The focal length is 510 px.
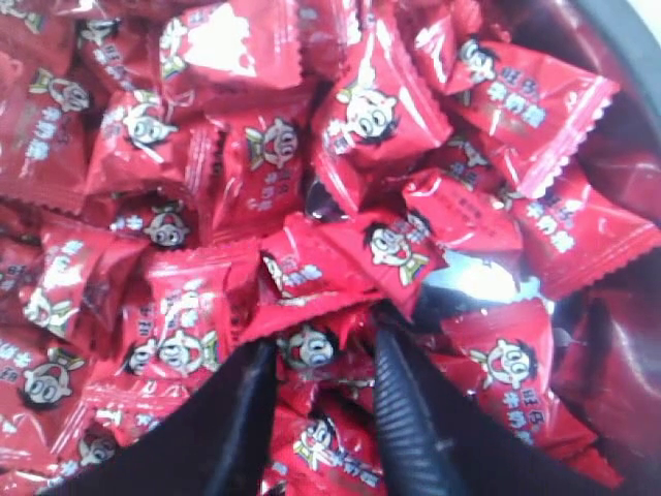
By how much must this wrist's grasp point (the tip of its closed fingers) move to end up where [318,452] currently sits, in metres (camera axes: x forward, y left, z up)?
(0.023, 0.002, -0.031)

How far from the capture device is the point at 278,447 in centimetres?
15.3

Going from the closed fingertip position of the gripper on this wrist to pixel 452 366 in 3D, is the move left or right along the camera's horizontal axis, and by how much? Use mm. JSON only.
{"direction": "right", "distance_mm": 34}

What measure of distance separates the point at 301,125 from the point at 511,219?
0.056 meters

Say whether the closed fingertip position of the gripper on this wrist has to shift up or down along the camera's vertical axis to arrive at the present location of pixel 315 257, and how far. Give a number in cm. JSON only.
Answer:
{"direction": "up", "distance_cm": 2.4}

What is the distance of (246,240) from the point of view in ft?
0.477

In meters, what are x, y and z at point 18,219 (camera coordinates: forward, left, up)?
(0.136, 0.082, 0.002)

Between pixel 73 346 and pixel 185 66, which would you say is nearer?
pixel 185 66

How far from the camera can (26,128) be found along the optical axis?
0.418ft

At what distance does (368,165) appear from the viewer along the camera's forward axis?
11.9 cm

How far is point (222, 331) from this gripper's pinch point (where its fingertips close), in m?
0.029

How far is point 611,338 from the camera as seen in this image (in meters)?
0.134

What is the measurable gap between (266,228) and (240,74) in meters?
0.047

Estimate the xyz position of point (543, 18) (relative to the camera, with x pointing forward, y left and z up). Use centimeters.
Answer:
(11.7, -4.9, 4.8)

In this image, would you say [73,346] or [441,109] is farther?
[73,346]

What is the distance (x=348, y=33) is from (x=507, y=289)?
0.082 meters

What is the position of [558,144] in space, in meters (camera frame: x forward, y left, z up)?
(0.117, -0.053, 0.019)

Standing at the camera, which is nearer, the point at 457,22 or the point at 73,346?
the point at 457,22

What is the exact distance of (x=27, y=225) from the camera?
0.139 metres

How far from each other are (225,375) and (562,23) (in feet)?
0.338

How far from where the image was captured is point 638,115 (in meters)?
0.110

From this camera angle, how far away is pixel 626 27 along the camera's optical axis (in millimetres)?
106

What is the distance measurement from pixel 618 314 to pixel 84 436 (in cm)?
15.2

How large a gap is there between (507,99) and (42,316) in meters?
0.126

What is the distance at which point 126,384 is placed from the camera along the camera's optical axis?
0.469 feet
